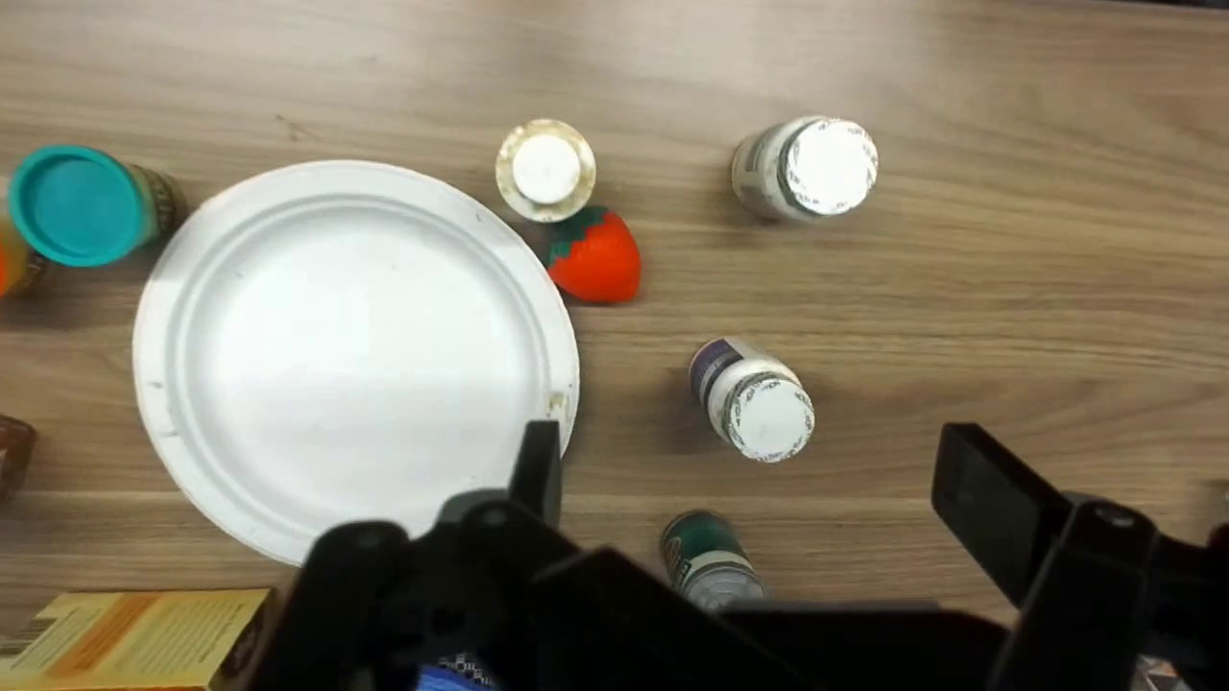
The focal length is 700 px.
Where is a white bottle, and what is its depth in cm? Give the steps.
Position in the image: (749, 392)
Opposite edges: (721, 437), (779, 361)
Size in the image = √((779 - 721)² + (437 - 361)²) = 96 px
True size ≈ 4.5 cm
Depth = focal length × true size / size in the image = 700 × 4.5 / 96 = 32.8 cm
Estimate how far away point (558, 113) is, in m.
0.359
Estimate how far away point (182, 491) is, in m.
0.382
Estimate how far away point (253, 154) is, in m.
0.349
